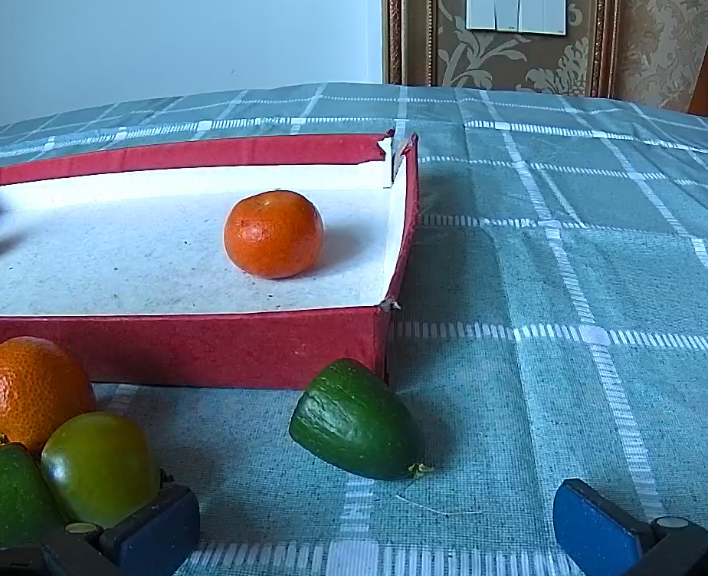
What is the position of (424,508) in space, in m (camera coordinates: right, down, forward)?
(0.019, 0.061, 0.149)

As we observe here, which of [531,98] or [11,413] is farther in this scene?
[531,98]

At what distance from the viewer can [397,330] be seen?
0.223 meters

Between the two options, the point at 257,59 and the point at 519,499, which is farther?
the point at 257,59

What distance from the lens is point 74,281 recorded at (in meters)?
0.267

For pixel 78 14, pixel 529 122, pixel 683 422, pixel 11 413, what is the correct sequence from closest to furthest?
pixel 11 413 < pixel 683 422 < pixel 529 122 < pixel 78 14

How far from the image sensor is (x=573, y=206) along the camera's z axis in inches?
12.90

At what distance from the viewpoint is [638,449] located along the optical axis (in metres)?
0.163

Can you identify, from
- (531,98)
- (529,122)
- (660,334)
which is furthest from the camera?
(531,98)

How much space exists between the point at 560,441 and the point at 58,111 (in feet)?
3.056

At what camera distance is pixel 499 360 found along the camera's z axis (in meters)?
0.205

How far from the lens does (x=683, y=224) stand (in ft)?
1.023

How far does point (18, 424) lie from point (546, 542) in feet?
0.504

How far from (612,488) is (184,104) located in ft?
1.968

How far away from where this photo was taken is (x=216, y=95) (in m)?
0.639

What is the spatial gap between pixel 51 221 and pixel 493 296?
27.5cm

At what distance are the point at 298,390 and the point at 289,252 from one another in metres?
0.072

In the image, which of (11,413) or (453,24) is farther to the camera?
(453,24)

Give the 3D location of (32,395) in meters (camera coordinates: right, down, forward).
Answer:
(-0.095, 0.029, 0.147)

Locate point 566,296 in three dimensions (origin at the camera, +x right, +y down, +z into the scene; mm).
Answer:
(94, 2, 243)

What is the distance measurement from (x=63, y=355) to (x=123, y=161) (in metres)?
0.224

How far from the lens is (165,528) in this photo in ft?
0.339

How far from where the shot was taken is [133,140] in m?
0.497
